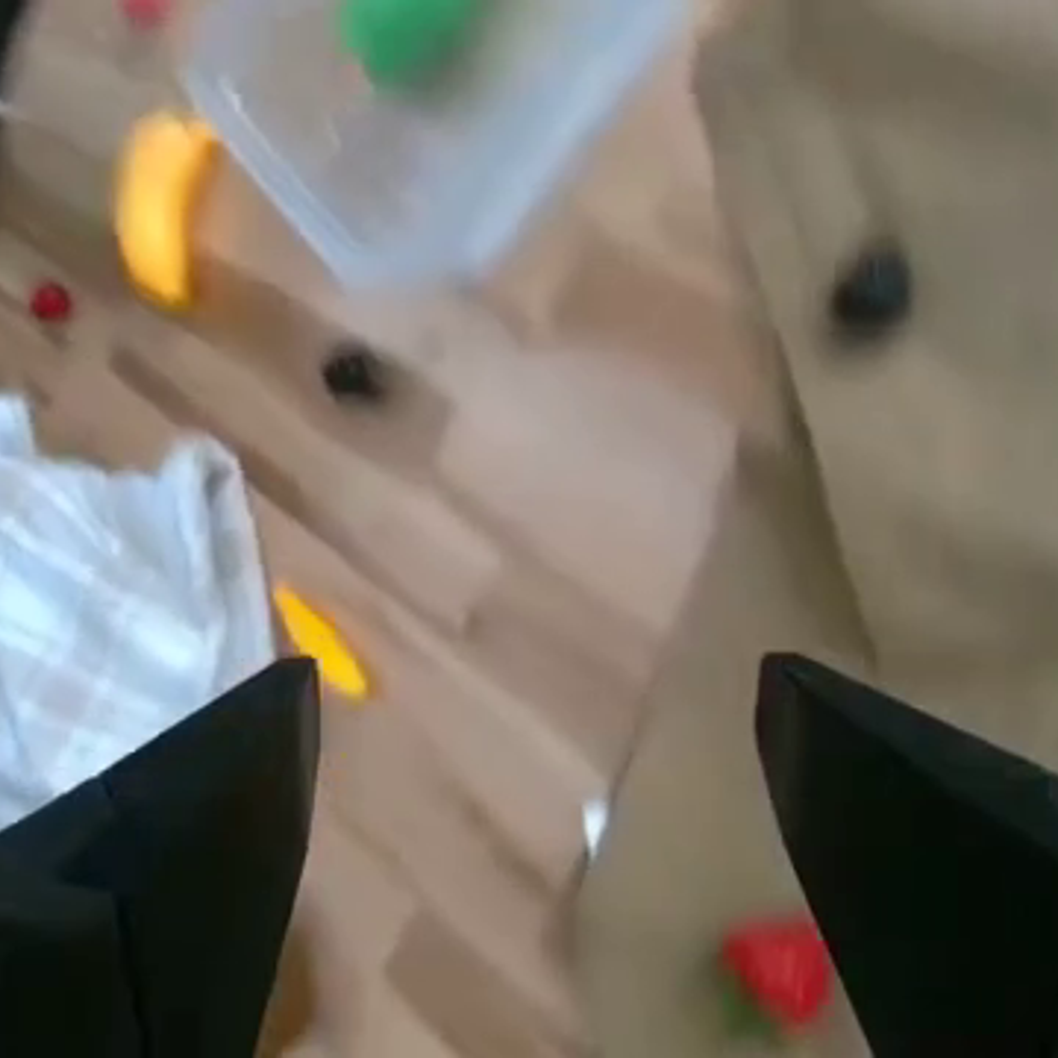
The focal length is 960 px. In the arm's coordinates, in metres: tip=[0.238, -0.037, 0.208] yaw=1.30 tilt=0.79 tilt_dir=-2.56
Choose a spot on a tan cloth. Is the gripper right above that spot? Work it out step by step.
Tan cloth: pixel (1050, 527)
Where the gripper would land: (939, 665)
Gap right in the picture ≈ 0.031 m
Gap up in the picture ≈ 0.039 m
Picture right, in the arm's axes = (cos(yaw), sin(yaw)) = (cos(1.30), sin(1.30)) = (0.267, 0.964)
Picture up, in the arm's axes = (-sin(yaw), cos(yaw)) = (-0.964, 0.267)
Move = gap right × picture right + gap up × picture up = 0.031 × (0.267, 0.964) + 0.039 × (-0.964, 0.267) = (-0.029, 0.040) m
Goal = tip + move = (0.238, -0.037) + (-0.029, 0.040) = (0.209, 0.003) m
Length of the move = √((-0.029)² + 0.040²) = 0.049 m
Lined up (within 0.02 m)? 0.049 ≥ 0.02, so no
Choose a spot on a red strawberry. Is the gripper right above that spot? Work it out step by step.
Red strawberry: pixel (777, 959)
Where the gripper would land: (939, 665)
Gap right in the picture ≈ -0.050 m
Gap up in the picture ≈ -0.093 m
Picture right, in the arm's axes = (cos(yaw), sin(yaw)) = (cos(1.30), sin(1.30)) = (0.267, 0.964)
Picture up, in the arm's axes = (-sin(yaw), cos(yaw)) = (-0.964, 0.267)
Move = gap right × picture right + gap up × picture up = -0.050 × (0.267, 0.964) + (-0.093) × (-0.964, 0.267) = (0.076, -0.073) m
Goal = tip + move = (0.238, -0.037) + (0.076, -0.073) = (0.314, -0.110) m
Length of the move = √(0.076² + (-0.073)²) = 0.105 m
Lined up (within 0.02 m)? 0.105 ≥ 0.02, so no
